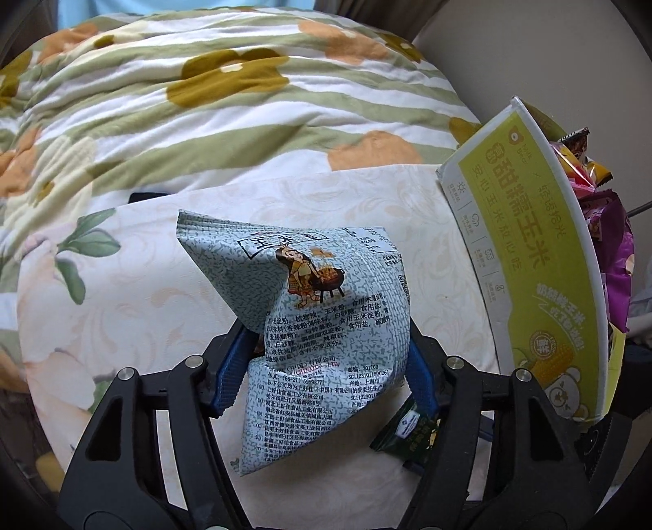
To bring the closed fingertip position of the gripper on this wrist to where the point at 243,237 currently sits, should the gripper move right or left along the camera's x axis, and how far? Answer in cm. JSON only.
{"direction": "left", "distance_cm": 2.7}

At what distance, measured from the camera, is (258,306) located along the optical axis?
8.7 centimetres

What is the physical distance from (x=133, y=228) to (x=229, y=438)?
156 mm

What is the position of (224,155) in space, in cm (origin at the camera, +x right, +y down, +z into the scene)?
(-16.4, -15.4, 36.3)

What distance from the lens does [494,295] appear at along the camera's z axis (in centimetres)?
20.1

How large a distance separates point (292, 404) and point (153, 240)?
13.9 cm

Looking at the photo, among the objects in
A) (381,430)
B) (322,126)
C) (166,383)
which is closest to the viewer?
(166,383)

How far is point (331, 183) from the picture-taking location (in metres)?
0.207

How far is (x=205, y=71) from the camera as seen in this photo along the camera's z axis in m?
0.424

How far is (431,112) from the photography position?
649 mm

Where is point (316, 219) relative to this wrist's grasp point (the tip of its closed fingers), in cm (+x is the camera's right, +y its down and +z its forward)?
(-0.7, -5.8, 5.4)

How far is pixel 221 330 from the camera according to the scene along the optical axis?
0.451 ft

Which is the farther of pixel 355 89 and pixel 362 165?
pixel 355 89

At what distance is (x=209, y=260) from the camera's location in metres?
0.077

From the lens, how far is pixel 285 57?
1.630 feet

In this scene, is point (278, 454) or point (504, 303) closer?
point (278, 454)

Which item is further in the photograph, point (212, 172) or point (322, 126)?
point (322, 126)

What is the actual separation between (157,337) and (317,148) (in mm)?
402

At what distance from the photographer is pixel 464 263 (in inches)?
8.64

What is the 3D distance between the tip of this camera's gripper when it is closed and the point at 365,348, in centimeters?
4.6

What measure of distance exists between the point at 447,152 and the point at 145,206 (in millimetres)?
707

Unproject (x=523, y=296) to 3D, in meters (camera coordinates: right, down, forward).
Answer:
(0.173, 0.040, 0.167)

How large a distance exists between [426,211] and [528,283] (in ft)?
0.391

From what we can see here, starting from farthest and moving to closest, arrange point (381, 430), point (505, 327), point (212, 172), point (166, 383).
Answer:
1. point (212, 172)
2. point (505, 327)
3. point (381, 430)
4. point (166, 383)

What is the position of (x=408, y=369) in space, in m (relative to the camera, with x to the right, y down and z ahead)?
(0.035, 0.050, 0.094)

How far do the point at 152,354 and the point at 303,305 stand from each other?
11.4cm

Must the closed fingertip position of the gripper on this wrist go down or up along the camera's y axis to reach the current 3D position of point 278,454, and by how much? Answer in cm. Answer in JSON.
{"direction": "down", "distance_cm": 4.1}
